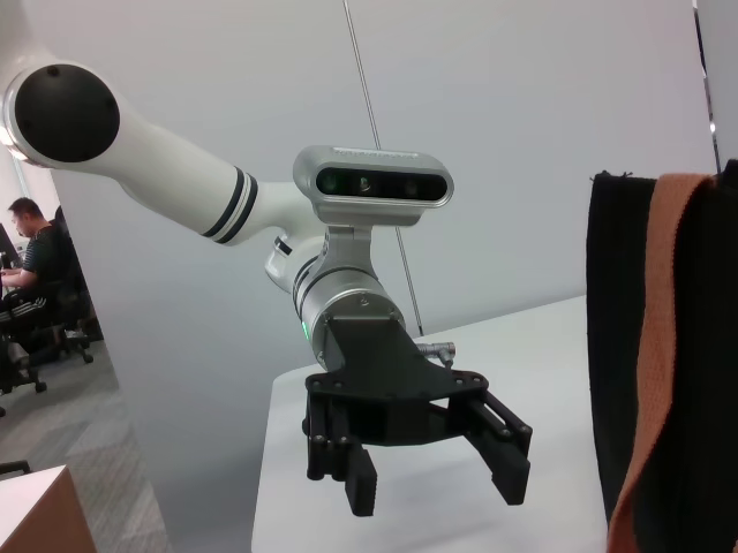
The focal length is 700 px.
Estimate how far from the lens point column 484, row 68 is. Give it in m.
0.814 metres
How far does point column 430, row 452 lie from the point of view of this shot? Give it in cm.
55.8 centimetres
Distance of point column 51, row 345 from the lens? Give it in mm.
4313 millimetres
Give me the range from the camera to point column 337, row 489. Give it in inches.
21.0 inches
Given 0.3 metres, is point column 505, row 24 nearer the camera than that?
No
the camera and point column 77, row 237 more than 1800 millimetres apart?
No
